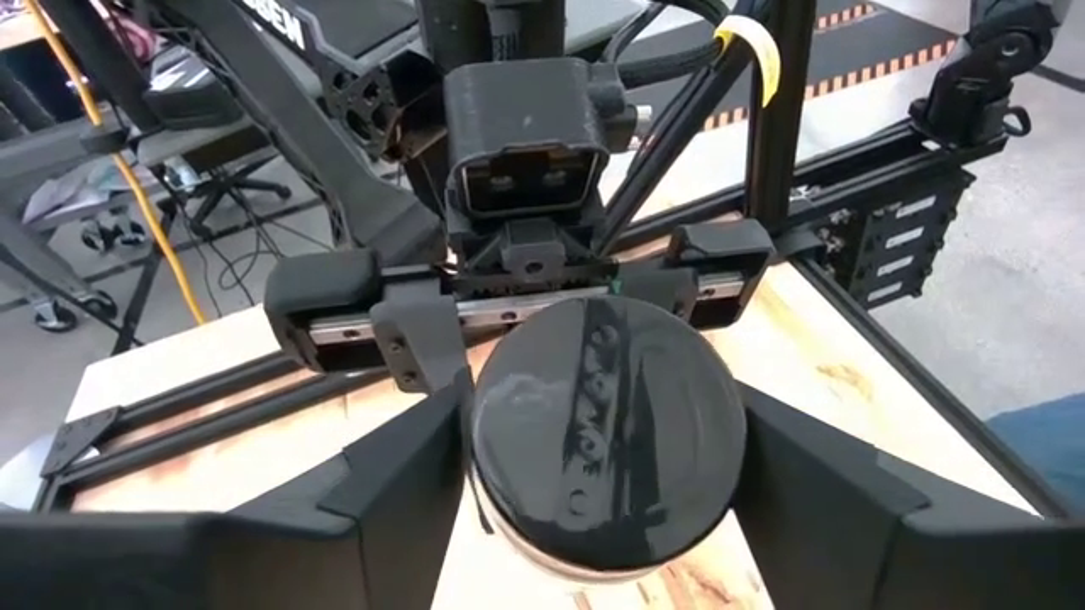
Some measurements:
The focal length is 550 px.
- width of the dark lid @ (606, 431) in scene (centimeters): 4.3
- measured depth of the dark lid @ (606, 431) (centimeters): 8.5
